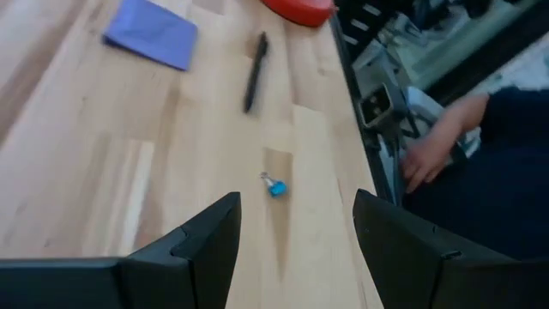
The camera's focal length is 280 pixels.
Question: Where in the image can you see a small blue binder clip?
Answer: (274, 185)

